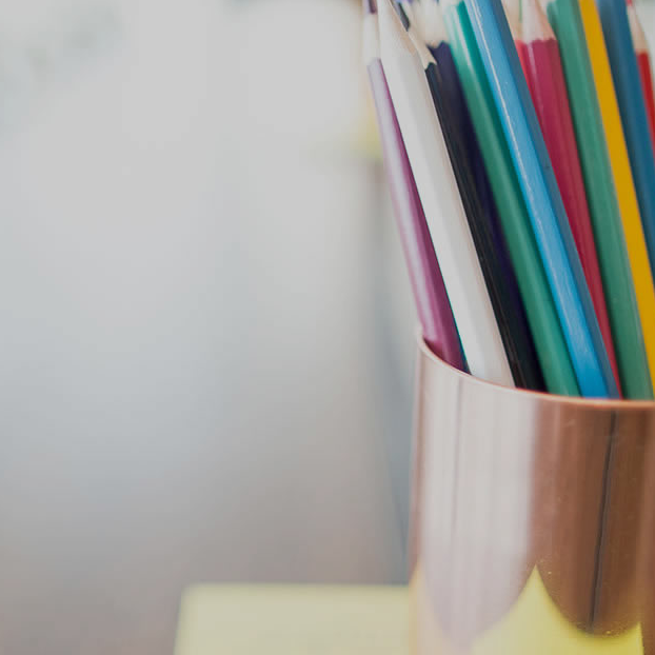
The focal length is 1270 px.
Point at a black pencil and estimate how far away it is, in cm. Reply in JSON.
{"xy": [477, 205], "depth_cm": 23.7}
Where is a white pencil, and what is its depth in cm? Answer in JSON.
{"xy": [442, 202], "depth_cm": 22.5}
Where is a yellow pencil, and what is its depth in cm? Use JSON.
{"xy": [627, 193], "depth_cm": 24.7}
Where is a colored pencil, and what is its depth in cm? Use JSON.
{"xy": [526, 157], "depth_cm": 23.1}
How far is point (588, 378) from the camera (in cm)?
24.0
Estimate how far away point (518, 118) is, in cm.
23.0
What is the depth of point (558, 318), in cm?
24.0
